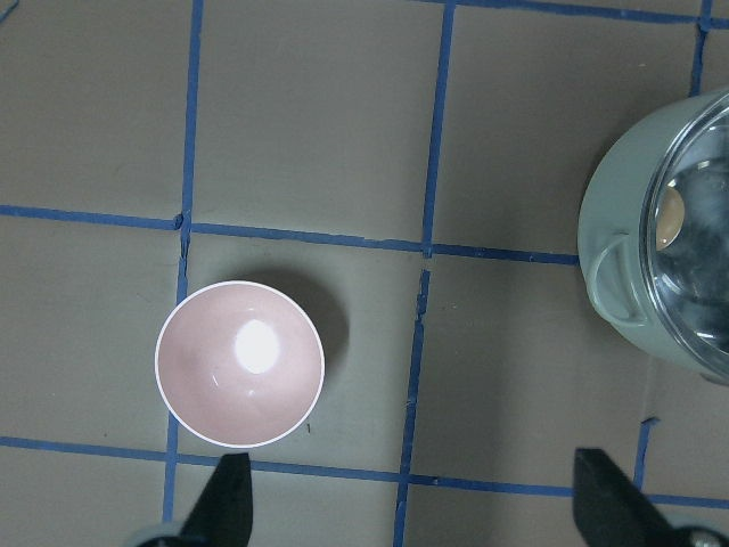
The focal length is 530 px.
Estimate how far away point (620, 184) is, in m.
0.43
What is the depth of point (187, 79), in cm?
51.0
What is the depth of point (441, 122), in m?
0.51
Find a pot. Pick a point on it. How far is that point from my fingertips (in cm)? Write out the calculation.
Where the fingertips would meet: at (408, 465), depth ≈ 16.0 cm
Pot: at (604, 218), depth ≈ 44.1 cm
Ahead = object depth − fingertip depth = 44.1 − 16.0 = 28.1 cm
Right of the fingertips ≈ 18.5 cm
Down from the fingertips ≈ -10.5 cm
Distance = √(ahead² + right² + down²) = √(28.1² + 18.5² + (-10.5)²) = 35.2 cm
